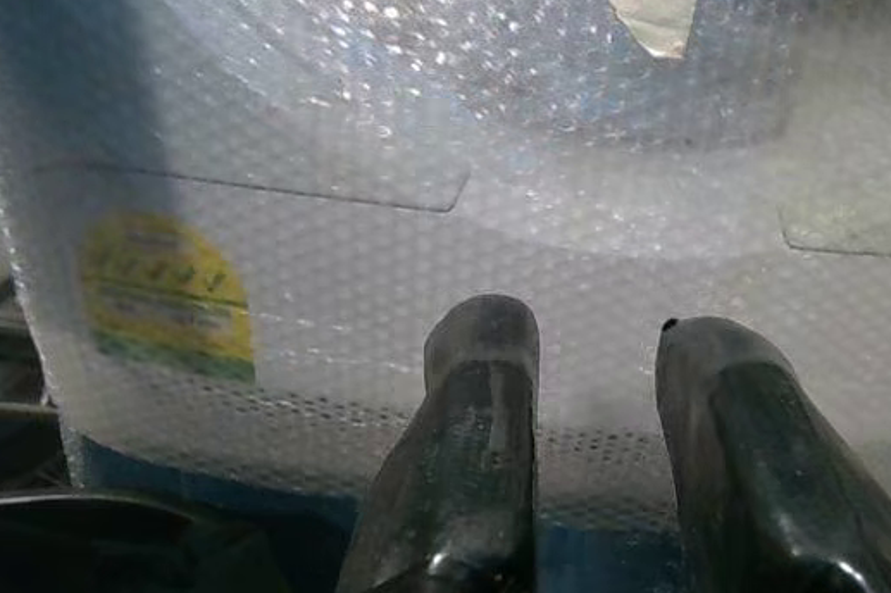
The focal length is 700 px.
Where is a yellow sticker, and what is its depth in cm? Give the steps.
Pixel: (166, 302)
Edges: (79, 272), (246, 308)
Size in pixels = sqrt((246 - 79)^2 + (308 - 272)^2) = 171 px
Actual size ≈ 7.7 cm
Distance = focal length * actual size / size in pixels = 700 * 7.7 / 171 = 31.5 cm
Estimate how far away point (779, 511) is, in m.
0.060
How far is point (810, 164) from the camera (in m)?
0.287
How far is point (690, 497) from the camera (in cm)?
7.7
